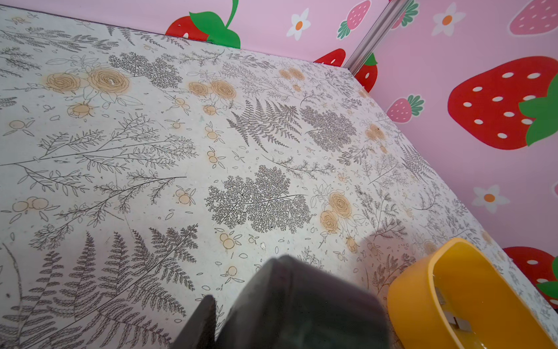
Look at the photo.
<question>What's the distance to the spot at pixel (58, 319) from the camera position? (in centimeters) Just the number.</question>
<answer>13.0</answer>
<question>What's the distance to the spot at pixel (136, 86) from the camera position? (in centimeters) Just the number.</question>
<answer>26.2</answer>
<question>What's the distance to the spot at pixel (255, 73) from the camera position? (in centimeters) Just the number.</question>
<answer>41.4</answer>
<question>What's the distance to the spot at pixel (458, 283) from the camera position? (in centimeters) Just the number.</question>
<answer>32.4</answer>
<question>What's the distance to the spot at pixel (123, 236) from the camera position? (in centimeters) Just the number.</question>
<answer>17.2</answer>
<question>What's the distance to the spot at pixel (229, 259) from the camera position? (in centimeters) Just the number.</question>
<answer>20.5</answer>
